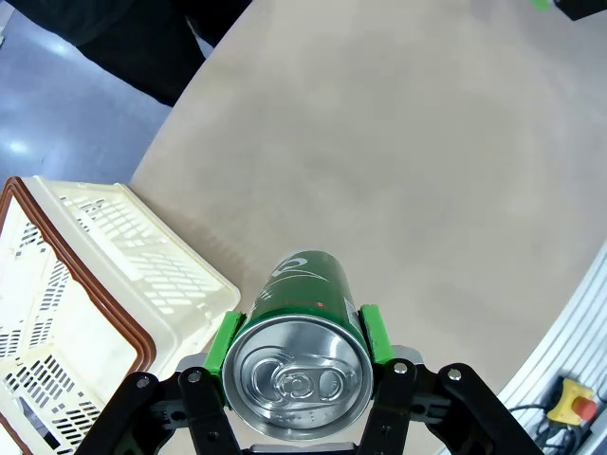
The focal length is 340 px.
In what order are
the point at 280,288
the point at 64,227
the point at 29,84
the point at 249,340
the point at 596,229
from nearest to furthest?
the point at 249,340 → the point at 280,288 → the point at 64,227 → the point at 596,229 → the point at 29,84

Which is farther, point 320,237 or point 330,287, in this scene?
point 320,237

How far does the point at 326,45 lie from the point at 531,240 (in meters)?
0.360

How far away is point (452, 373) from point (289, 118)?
371 millimetres

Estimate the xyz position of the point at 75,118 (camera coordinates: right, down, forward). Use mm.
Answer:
(-1195, -607, 1464)

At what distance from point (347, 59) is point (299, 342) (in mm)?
386

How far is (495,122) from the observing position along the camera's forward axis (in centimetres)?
36.5

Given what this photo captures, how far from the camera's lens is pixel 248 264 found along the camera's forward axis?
433mm

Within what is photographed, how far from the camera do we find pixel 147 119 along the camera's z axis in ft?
4.522

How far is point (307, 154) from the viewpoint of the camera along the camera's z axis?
0.411 metres

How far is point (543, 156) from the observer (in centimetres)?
35.5

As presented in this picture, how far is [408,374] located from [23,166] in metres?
2.292

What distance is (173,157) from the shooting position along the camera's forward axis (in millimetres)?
443

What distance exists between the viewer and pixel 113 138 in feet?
4.674

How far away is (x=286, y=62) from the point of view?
16.01 inches

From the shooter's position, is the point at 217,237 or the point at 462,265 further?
the point at 217,237

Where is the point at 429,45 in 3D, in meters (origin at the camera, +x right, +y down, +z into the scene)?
(0.162, -0.239, 0.373)

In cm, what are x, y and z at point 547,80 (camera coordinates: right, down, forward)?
(33.0, -20.6, 34.4)

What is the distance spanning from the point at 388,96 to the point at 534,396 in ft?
1.950

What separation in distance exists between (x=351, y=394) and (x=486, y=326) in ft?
1.164

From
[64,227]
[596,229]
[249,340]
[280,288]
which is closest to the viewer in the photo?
[249,340]

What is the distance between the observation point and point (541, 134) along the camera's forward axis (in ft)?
1.160

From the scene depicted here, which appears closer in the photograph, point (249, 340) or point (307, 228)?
point (249, 340)
